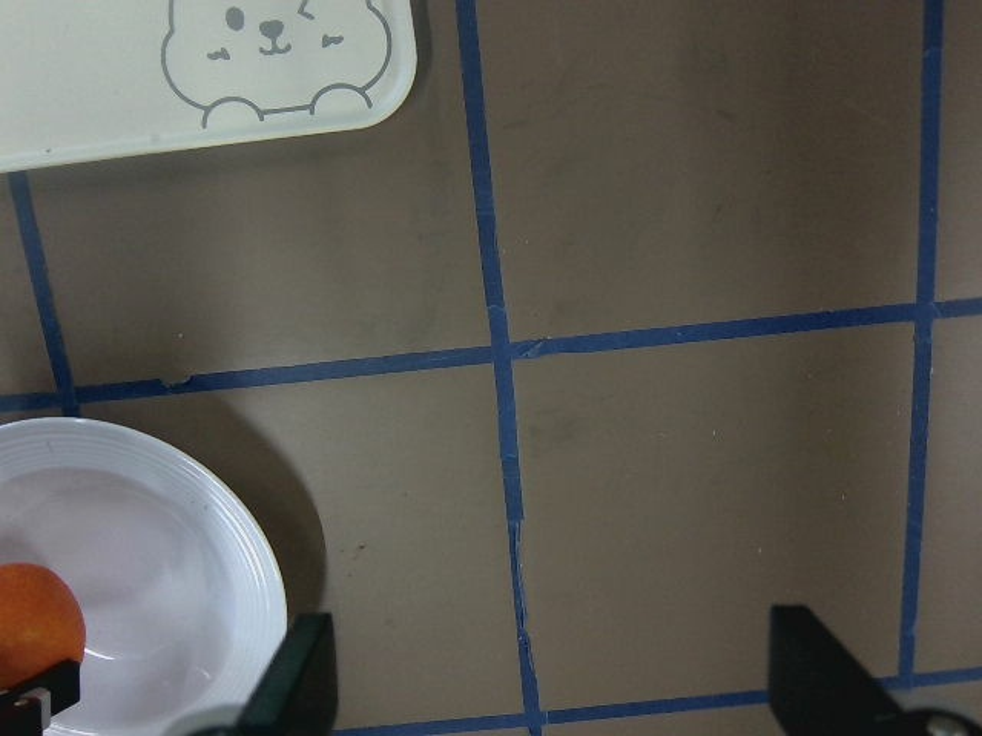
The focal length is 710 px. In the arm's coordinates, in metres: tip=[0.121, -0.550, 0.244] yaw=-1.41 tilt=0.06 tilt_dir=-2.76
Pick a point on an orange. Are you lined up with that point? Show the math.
Orange: at (42, 627)
Where the gripper would land: (510, 397)
Gap right in the picture ≈ -0.246 m
Gap up in the picture ≈ -0.105 m
Picture right, in the arm's axes = (cos(yaw), sin(yaw)) = (cos(-1.41), sin(-1.41)) = (0.160, -0.987)
Picture up, in the arm's axes = (-sin(yaw), cos(yaw)) = (0.987, 0.160)
Move = gap right * picture right + gap up * picture up = -0.246 * (0.160, -0.987) + (-0.105) * (0.987, 0.160) = (-0.143, 0.226) m
New position = tip + move = (0.121, -0.550) + (-0.143, 0.226) = (-0.022, -0.324) m
Length of the move = sqrt((-0.143)^2 + 0.226^2) = 0.267 m
Lined up (within 0.02 m)? 0.267 >= 0.02, so no
